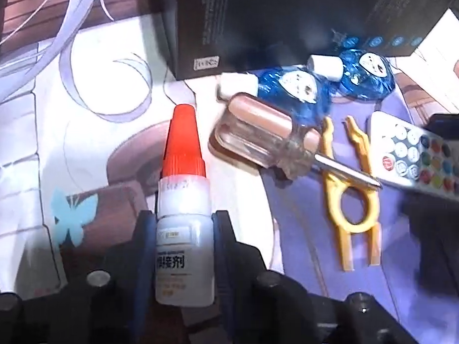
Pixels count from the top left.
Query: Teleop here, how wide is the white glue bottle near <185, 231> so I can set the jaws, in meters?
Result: 0.02 m
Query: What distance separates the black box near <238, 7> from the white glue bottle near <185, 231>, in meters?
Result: 0.09 m
